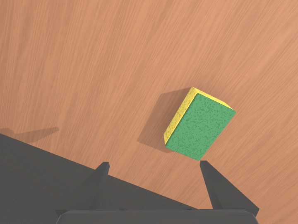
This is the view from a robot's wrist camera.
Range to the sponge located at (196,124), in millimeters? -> 242
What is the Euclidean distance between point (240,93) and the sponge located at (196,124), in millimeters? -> 97
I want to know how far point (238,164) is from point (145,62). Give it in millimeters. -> 280
